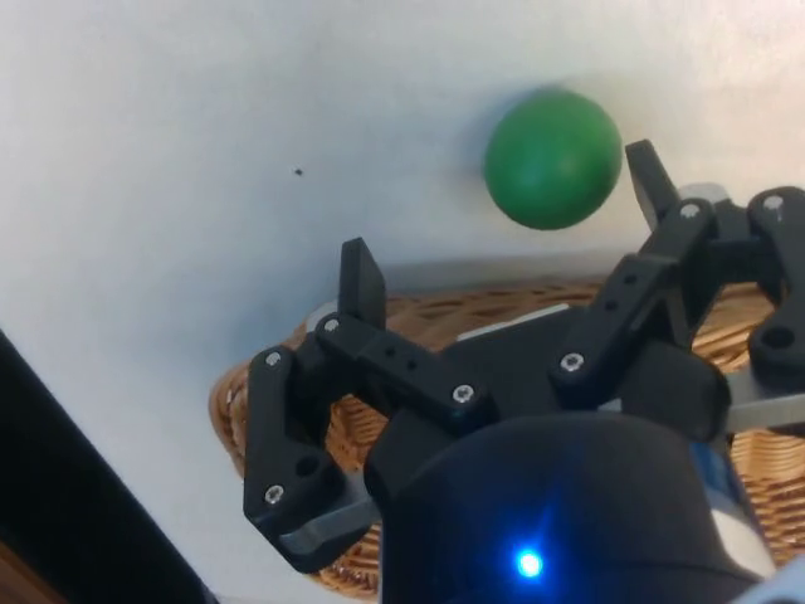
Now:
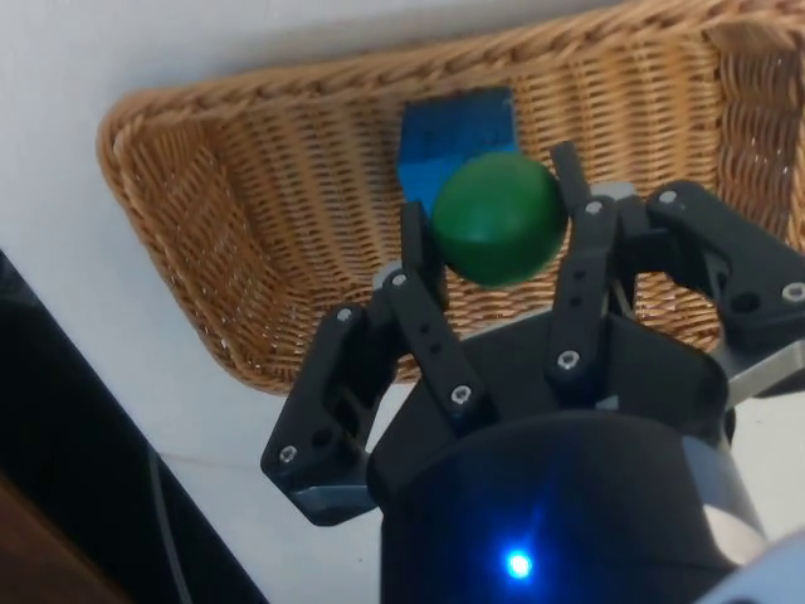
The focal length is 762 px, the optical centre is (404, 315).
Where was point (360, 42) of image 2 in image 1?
[487, 279]
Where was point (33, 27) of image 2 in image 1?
[138, 250]
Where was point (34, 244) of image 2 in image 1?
[111, 423]
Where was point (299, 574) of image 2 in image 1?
out of view
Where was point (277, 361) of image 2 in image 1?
[360, 564]
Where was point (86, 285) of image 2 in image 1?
[160, 457]
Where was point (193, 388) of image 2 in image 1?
[257, 543]
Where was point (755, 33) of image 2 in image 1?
out of view
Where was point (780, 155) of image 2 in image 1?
out of view
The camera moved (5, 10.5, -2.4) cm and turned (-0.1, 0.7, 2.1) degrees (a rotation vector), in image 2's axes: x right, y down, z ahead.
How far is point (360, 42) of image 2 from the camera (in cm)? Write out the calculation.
Match in image 1: (487, 279)
Lens distortion: small
Corrected for the turn = (487, 279) rotated by (0.1, -0.7, -2.1) degrees = (476, 275)
Shift in y = 275 - 42 = 233 px
Pixels from centre = 275 - 315 = -40 px
Depth = (focal length · move down - pixels from centre · move ahead) / shift = (762 · 10.5 - (-40) · (-2.4)) / 233 = (8001 - 96) / 233 = 7905 / 233 = 33.9 cm
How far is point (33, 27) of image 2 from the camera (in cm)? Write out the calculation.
Match in image 1: (138, 250)
Lens distortion: small
Corrected for the turn = (138, 250) rotated by (0.1, -0.7, -2.1) degrees = (125, 258)
Shift in y = 258 - 27 = 231 px
Pixels from centre = 258 - 315 = -57 px
Depth = (focal length · move down - pixels from centre · move ahead) / shift = (762 · 10.5 - (-57) · (-2.4)) / 231 = (8001 - 136.8) / 231 = 7864.2 / 231 = 34.0 cm
